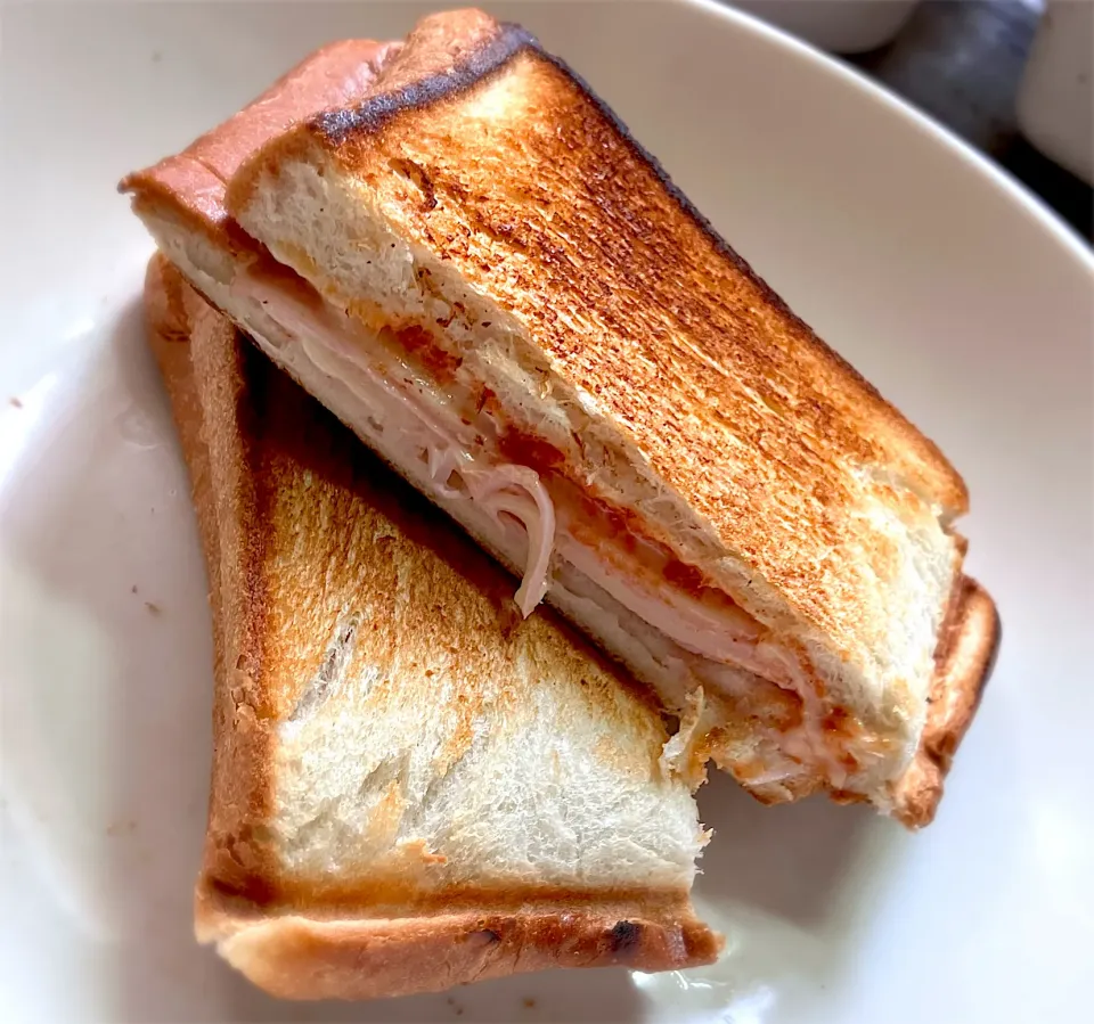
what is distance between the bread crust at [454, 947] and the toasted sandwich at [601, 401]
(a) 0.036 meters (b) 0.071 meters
b
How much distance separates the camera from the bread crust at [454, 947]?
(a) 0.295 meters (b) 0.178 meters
b
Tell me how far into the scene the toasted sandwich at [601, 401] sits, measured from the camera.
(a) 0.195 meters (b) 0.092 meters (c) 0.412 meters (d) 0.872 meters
a
